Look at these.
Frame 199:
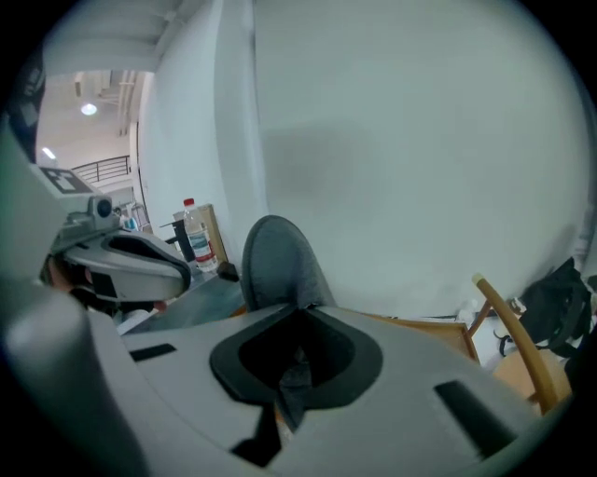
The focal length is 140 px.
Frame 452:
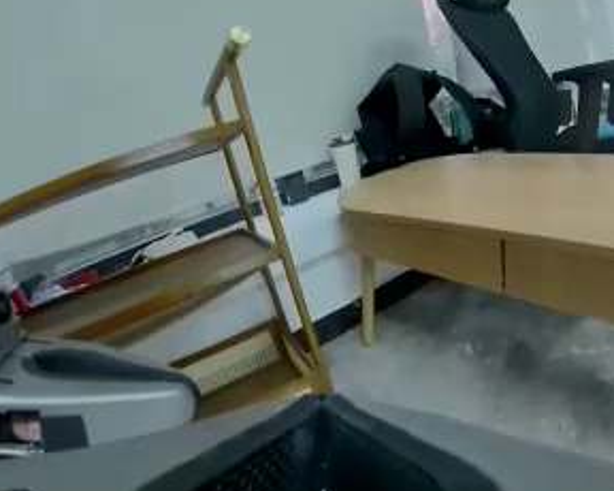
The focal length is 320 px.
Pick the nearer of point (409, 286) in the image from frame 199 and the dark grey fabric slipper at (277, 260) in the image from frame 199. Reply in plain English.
Of point (409, 286) in the image from frame 199 and the dark grey fabric slipper at (277, 260) in the image from frame 199, the lower depth value goes to the dark grey fabric slipper at (277, 260) in the image from frame 199.
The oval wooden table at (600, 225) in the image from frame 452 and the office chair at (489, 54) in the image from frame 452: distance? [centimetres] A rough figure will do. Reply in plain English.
Going straight from the oval wooden table at (600, 225) in the image from frame 452 to the office chair at (489, 54) in the image from frame 452 covers 77 cm.
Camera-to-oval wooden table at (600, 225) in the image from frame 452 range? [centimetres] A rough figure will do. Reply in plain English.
The camera depth at the oval wooden table at (600, 225) in the image from frame 452 is 34 cm.
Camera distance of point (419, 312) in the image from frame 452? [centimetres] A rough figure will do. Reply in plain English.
The distance between the lens and point (419, 312) in the image from frame 452 is 102 cm.
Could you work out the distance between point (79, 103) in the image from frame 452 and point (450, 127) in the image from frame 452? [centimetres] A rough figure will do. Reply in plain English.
Between point (79, 103) in the image from frame 452 and point (450, 127) in the image from frame 452, the distance is 132 cm.
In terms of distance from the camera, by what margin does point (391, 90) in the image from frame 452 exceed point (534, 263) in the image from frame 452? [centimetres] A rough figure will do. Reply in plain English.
Relative to point (534, 263) in the image from frame 452, point (391, 90) in the image from frame 452 is further back by 54 cm.
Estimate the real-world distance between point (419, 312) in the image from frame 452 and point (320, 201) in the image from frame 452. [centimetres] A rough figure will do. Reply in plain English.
The actual distance between point (419, 312) in the image from frame 452 and point (320, 201) in the image from frame 452 is close to 50 cm.
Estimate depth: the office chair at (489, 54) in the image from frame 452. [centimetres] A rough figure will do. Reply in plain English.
The office chair at (489, 54) in the image from frame 452 sits 83 cm from the camera.
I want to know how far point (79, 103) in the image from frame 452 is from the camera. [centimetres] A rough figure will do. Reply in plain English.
The estimated depth of point (79, 103) in the image from frame 452 from the camera is 73 cm.
